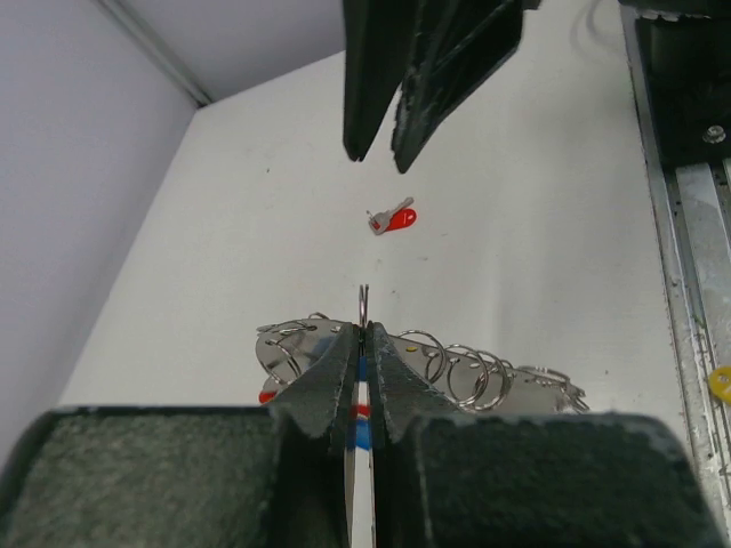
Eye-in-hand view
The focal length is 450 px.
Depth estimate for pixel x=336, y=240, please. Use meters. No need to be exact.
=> 0.49 meters
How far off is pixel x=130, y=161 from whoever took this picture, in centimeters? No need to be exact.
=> 75 centimeters
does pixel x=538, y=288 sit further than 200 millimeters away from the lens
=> yes
